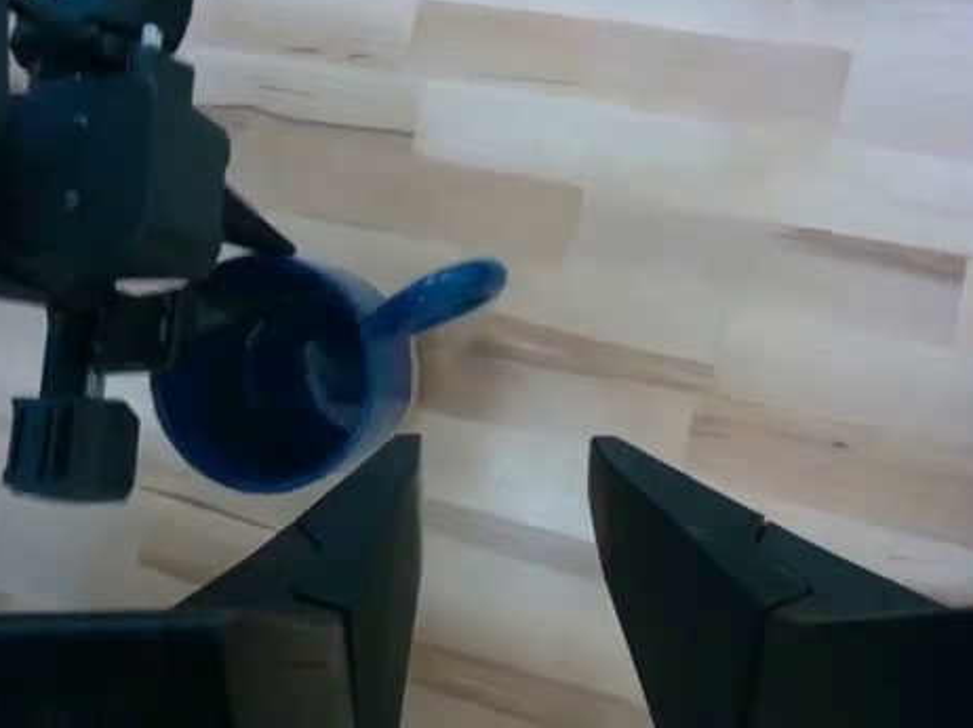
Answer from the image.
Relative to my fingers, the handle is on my left.
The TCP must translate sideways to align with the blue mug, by 3.9 inches left.
